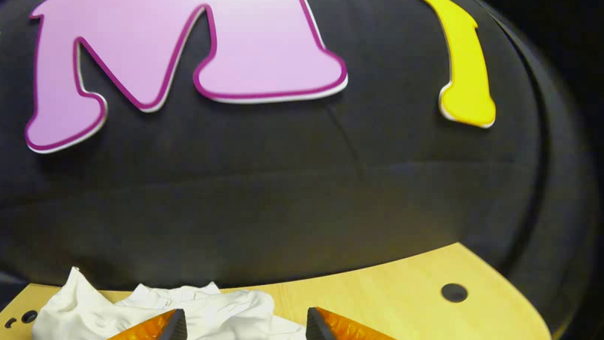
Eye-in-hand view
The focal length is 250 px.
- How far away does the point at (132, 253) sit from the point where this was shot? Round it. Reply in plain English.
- Seen from the camera, the point at (132, 253) lies at a depth of 25 centimetres.
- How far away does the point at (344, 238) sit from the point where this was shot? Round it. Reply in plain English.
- Seen from the camera, the point at (344, 238) lies at a depth of 34 centimetres.
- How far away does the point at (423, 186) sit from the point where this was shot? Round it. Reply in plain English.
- Seen from the camera, the point at (423, 186) lies at a depth of 34 centimetres.
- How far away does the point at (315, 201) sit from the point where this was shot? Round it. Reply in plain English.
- Seen from the camera, the point at (315, 201) lies at a depth of 30 centimetres.
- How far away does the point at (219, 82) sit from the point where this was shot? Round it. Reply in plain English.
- Seen from the camera, the point at (219, 82) lies at a depth of 21 centimetres.
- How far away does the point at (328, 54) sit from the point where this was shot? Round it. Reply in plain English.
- Seen from the camera, the point at (328, 54) lies at a depth of 23 centimetres.
